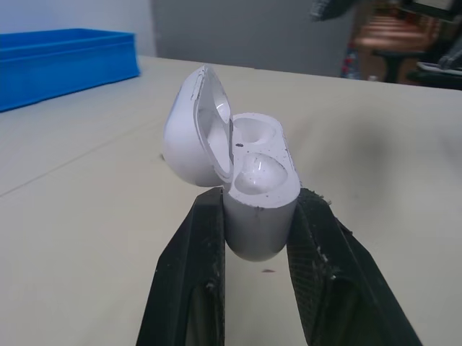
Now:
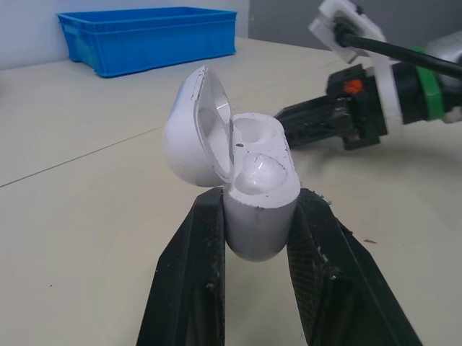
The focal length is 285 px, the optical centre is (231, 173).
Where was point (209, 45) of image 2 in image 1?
[110, 69]
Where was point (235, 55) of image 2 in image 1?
[141, 77]
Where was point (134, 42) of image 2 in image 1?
[18, 72]
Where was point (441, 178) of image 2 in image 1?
[331, 181]
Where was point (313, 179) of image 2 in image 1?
hidden
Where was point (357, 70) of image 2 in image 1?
moved
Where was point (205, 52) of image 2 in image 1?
[107, 77]
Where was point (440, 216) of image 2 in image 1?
hidden
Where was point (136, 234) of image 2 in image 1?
[18, 305]
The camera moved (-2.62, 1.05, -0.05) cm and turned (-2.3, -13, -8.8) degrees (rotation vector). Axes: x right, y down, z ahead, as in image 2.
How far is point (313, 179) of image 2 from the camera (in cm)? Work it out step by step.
Match in image 1: hidden, so can't triangulate
Estimated depth ≈ 21.5 cm
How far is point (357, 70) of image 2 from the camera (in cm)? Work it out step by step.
Match in image 1: it moved, so can't triangulate
Estimated depth ≈ 20.7 cm
